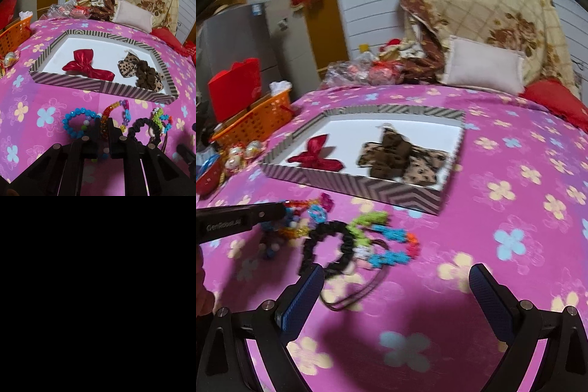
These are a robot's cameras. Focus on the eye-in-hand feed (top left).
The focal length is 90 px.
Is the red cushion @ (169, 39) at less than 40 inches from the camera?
yes
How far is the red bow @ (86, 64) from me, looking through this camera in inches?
Roughly 7.2 inches.
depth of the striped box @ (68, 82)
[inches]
Roughly 6.2 inches.
